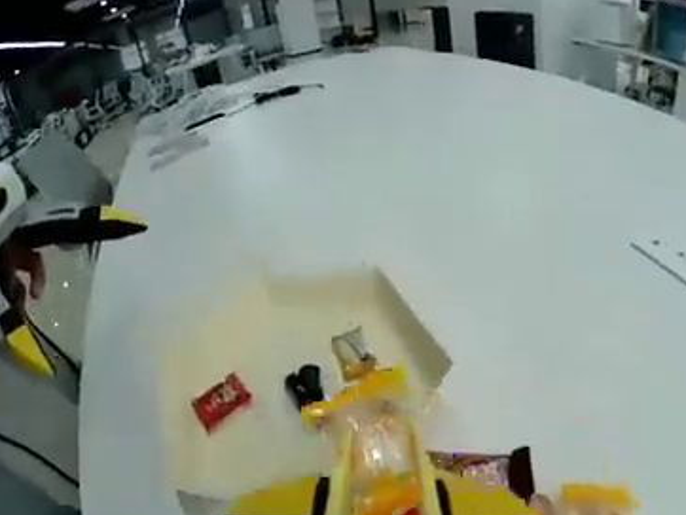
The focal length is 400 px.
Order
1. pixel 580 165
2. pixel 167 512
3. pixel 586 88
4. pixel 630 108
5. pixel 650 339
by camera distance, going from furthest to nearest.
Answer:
pixel 586 88, pixel 630 108, pixel 580 165, pixel 650 339, pixel 167 512

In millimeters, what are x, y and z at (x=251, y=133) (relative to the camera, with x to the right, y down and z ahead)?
(-208, -281, 851)

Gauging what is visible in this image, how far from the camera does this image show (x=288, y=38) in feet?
18.245

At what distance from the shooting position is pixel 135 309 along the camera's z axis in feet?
1.337

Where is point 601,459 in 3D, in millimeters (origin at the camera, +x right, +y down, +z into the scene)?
(162, 124, 188)

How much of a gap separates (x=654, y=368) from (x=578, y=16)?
9.845 feet

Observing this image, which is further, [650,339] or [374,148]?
[374,148]

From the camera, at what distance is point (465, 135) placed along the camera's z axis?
62.7 centimetres

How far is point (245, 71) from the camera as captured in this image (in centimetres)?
486.5

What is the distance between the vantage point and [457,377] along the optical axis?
0.266m

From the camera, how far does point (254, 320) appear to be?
34.1 cm

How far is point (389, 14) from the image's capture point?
16.642ft

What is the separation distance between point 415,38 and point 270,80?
4454mm

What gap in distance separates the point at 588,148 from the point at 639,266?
1.013ft

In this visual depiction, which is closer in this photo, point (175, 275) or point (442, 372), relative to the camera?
point (442, 372)

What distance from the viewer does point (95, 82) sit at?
5042 millimetres

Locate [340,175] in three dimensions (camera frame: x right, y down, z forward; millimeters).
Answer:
(-5, -119, 567)

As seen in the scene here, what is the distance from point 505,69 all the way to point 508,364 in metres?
1.106

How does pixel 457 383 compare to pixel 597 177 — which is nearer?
pixel 457 383

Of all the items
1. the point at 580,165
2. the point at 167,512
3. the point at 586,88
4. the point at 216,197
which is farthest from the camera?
the point at 586,88

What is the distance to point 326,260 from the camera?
407 millimetres

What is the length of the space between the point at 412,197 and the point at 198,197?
0.347 m

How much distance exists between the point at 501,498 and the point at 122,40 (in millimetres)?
7071
